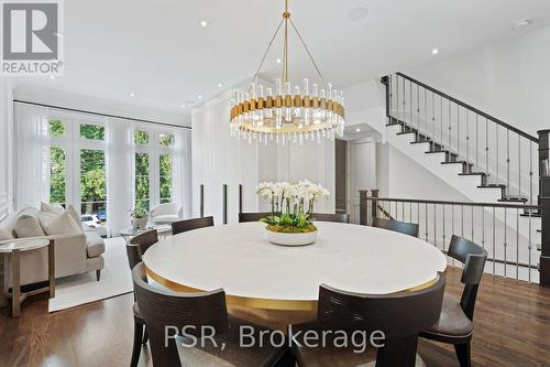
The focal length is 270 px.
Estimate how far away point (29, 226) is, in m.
2.828
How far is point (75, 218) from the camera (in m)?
3.460
